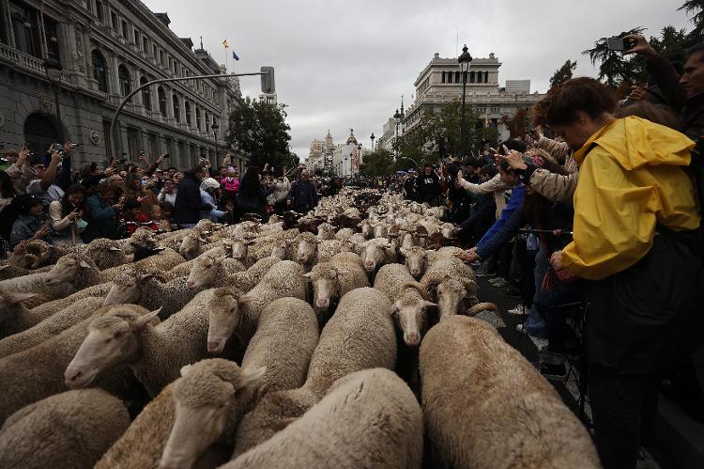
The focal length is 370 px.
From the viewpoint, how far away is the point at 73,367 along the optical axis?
7.34 ft

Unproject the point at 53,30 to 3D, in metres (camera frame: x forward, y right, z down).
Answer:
(24.50, -19.74, -13.49)

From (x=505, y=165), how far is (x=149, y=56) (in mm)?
47540

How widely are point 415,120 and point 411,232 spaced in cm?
7602

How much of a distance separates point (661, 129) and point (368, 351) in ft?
6.93

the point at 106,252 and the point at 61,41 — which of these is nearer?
the point at 106,252

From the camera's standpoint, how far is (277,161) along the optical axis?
4844 centimetres

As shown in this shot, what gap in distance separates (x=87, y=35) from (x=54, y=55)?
13.1 feet

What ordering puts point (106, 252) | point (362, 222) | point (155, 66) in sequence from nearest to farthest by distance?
1. point (106, 252)
2. point (362, 222)
3. point (155, 66)

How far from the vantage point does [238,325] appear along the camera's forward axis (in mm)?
3299

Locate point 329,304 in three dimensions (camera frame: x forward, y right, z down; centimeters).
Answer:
(381, -24, 72)

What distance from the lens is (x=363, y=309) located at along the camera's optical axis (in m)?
3.25

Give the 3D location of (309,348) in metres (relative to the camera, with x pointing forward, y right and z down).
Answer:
(2.96, -0.34, 0.91)

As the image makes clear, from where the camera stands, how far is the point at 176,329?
304 cm

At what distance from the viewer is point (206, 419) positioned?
1702 millimetres

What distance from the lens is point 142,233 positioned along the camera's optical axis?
5906mm

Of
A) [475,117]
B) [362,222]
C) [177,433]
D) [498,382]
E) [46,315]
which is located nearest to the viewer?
[177,433]

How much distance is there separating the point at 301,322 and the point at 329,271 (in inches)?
38.3

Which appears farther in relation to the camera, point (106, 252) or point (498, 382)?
point (106, 252)

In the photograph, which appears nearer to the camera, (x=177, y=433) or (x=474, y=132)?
(x=177, y=433)

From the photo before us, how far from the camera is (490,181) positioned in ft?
18.1

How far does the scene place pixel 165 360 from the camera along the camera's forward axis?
2.80 metres

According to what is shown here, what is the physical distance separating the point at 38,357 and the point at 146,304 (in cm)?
130
